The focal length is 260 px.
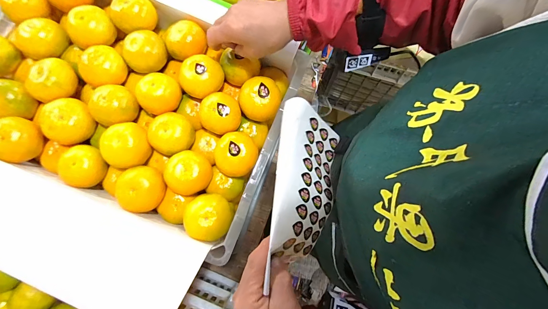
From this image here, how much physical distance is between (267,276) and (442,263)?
15.7cm

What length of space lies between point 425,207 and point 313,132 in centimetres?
19.4

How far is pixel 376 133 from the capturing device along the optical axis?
28.6 centimetres

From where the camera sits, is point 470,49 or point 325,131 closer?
point 470,49

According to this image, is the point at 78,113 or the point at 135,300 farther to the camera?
the point at 78,113

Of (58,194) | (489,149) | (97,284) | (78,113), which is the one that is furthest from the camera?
(78,113)

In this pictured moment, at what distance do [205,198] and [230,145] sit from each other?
0.089m

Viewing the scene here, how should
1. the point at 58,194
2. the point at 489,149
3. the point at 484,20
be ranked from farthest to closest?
the point at 58,194
the point at 484,20
the point at 489,149

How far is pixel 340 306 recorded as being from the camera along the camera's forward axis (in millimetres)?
289

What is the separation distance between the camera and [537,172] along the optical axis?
0.127 metres

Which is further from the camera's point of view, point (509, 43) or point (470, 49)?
point (470, 49)

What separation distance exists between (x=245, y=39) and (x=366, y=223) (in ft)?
0.911

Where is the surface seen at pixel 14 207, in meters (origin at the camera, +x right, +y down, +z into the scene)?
(-0.298, 0.060, 0.299)

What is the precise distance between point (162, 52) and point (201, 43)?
0.064 m

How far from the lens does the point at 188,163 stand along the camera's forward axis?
0.387 meters

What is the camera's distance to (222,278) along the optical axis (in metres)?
0.572

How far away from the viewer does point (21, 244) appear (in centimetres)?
27.2

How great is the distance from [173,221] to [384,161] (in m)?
0.332

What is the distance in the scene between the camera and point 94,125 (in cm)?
40.8

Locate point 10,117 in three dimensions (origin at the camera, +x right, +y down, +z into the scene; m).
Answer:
(-0.385, -0.054, 0.380)

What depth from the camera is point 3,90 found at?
1.275ft

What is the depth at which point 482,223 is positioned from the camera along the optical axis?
0.508 feet

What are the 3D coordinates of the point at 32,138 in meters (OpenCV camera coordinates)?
(-0.365, -0.024, 0.393)
